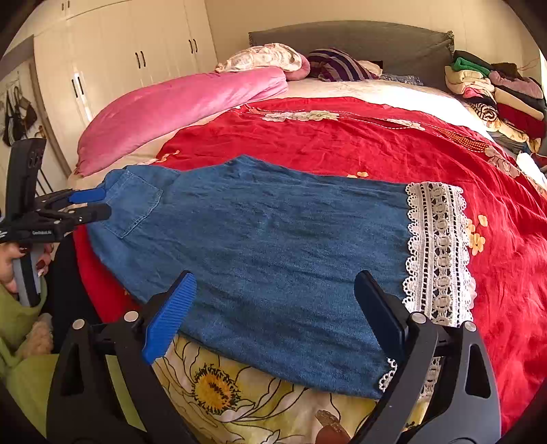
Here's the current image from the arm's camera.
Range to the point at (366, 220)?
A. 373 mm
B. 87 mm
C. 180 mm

C

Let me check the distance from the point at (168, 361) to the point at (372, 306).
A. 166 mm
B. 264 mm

A

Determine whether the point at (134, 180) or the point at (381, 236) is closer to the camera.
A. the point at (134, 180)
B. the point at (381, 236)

B

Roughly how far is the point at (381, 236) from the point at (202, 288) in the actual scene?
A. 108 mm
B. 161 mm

B

